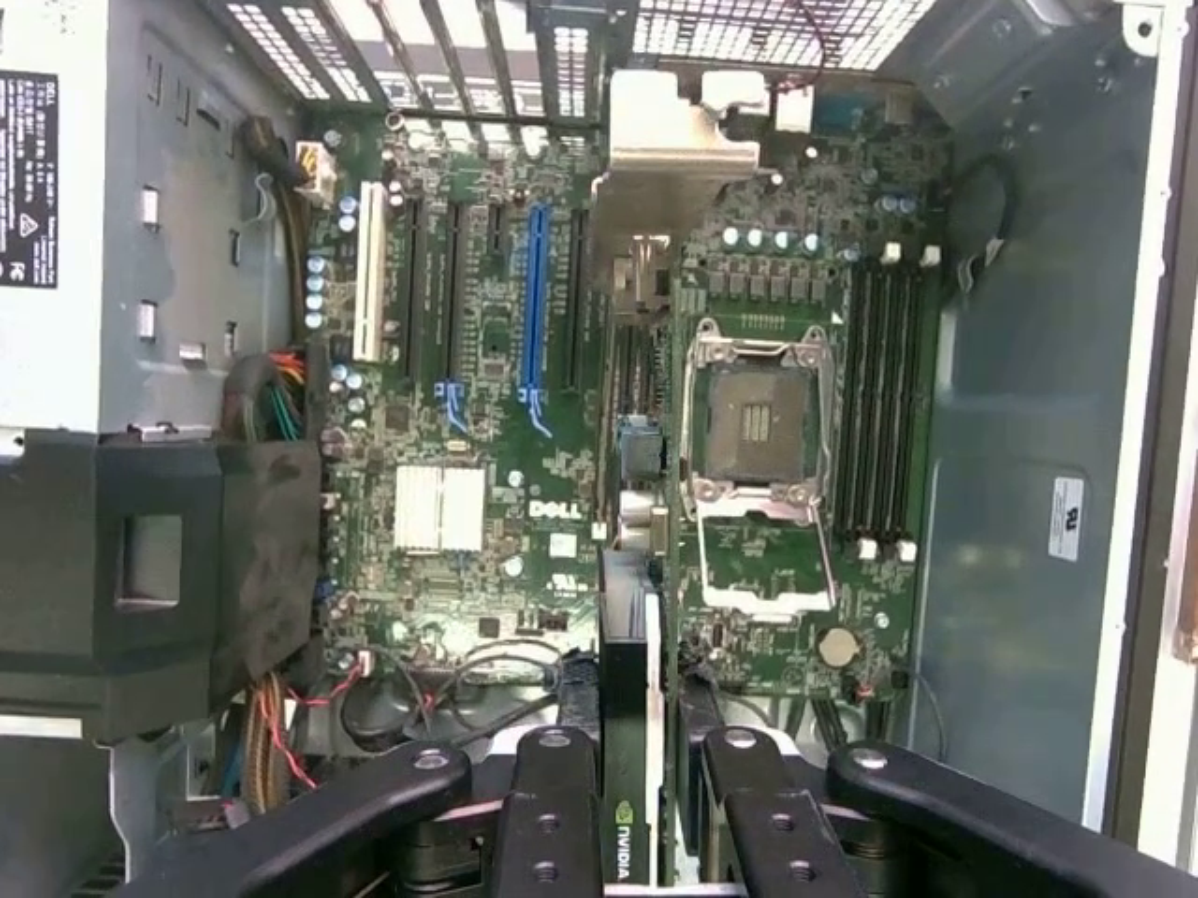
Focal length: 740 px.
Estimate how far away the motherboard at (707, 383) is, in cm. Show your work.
Real size ≈ 30.5 cm
Edges: (332, 358), (931, 399)
Apparent size = √((931 - 332)² + (399 - 358)²) = 600 px
Distance = focal length · real size / apparent size = 740 · 30.5 / 600 = 37.6 cm
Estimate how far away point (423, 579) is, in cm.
37.6
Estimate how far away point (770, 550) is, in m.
0.380
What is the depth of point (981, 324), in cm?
34.2
